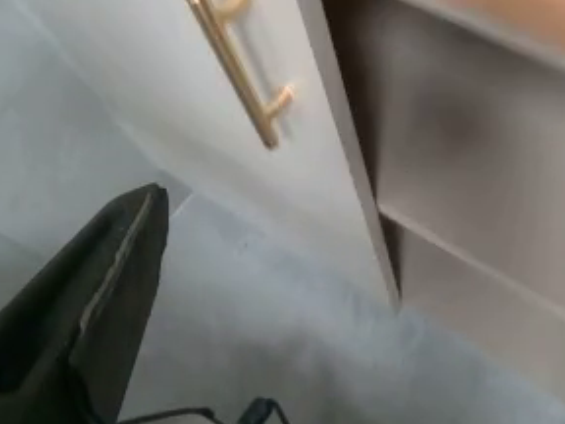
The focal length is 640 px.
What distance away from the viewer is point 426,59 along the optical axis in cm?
60.1

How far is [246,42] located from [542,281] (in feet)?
0.976

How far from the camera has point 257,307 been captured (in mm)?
986

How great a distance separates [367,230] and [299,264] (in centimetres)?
43.3

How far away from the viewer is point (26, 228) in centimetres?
87.0

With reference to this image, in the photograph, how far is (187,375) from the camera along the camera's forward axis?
38.32 inches

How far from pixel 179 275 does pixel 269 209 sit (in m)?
0.372

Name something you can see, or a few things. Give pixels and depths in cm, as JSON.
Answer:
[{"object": "brass handle", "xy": [236, 63], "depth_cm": 36.0}]

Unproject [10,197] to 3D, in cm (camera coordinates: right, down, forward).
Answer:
(-32.3, -1.8, 82.6)

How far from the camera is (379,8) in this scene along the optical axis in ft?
2.087

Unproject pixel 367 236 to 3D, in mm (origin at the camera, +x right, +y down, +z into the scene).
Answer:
(78, 22, 586)

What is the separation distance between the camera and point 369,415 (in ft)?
2.882

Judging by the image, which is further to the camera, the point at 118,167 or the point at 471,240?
the point at 118,167

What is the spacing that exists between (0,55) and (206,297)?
0.460m

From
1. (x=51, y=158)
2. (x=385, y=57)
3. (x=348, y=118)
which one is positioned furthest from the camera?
(x=51, y=158)

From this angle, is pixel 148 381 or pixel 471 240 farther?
pixel 148 381

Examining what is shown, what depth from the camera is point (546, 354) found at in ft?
2.362

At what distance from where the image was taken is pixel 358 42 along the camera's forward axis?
627 millimetres
